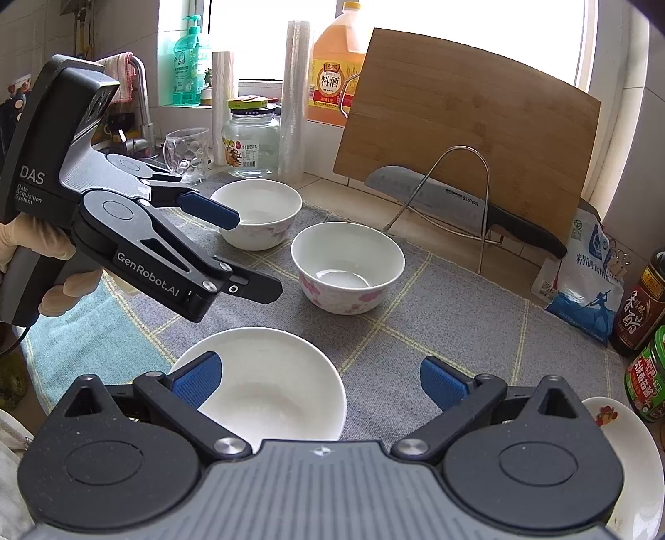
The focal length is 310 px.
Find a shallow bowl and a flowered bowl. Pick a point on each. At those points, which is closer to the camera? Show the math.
Shallow bowl: at (270, 382), depth ≈ 22.3 cm
Flowered bowl: at (347, 266), depth ≈ 34.1 cm
Compare the depths: 22.3 < 34.1
Answer: shallow bowl
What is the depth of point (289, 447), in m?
0.052
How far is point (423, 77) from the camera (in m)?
0.345
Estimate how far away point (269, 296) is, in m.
0.189
